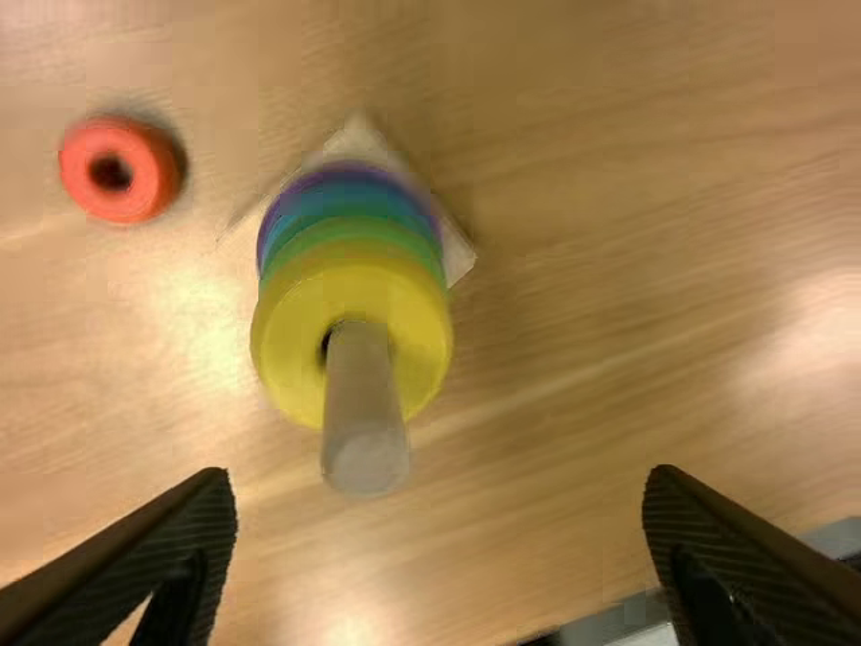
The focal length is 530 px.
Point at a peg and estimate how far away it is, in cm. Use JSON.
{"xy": [361, 432], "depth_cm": 7.6}
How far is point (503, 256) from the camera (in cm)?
26.9
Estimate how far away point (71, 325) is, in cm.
24.4
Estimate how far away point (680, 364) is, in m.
0.309
